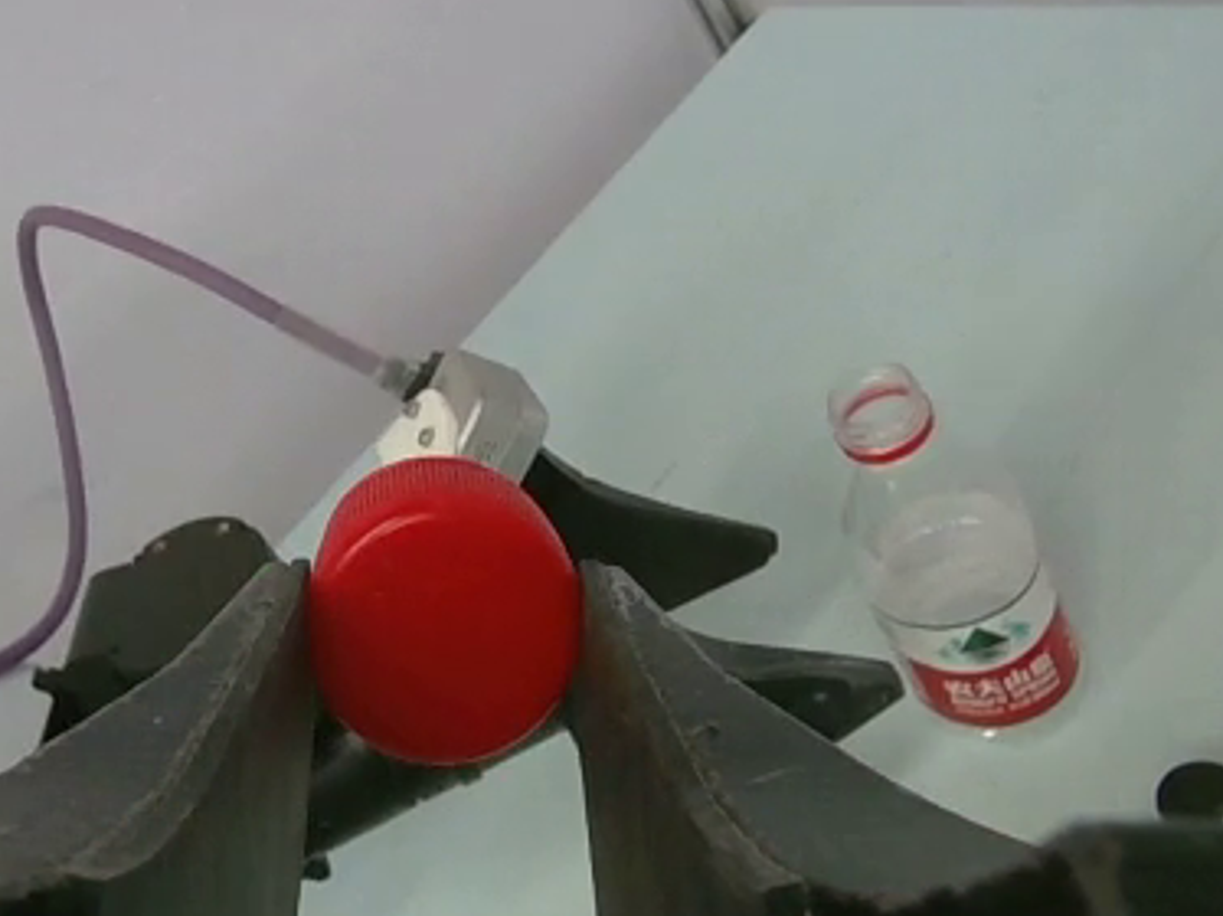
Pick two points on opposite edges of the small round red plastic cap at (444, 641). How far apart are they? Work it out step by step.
True span ≈ 3.3 cm
Edge pixels: (444, 459), (444, 763)
Apparent span = 763 - 459 = 304 px
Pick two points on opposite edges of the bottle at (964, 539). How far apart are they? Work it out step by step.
True span ≈ 5.9 cm
Edge pixels: (864, 577), (1029, 515)
Apparent span = √((1029 - 864)² + (577 - 515)²) = 176 px
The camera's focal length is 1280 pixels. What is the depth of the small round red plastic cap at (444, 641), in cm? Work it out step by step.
Depth = focal length × true span / apparent span = 1280 × 3.3 / 304 = 13.9 cm
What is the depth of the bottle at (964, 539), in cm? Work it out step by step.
Depth = focal length × true span / apparent span = 1280 × 5.9 / 176 = 42.9 cm
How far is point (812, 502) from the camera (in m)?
0.620
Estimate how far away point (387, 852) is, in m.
0.630
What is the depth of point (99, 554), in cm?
85.6
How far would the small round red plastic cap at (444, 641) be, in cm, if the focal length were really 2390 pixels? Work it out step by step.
Depth = focal length × true span / apparent span = 2390 × 3.3 / 304 = 25.9 cm
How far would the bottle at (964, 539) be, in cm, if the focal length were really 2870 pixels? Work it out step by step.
Depth = focal length × true span / apparent span = 2870 × 5.9 / 176 = 96.2 cm
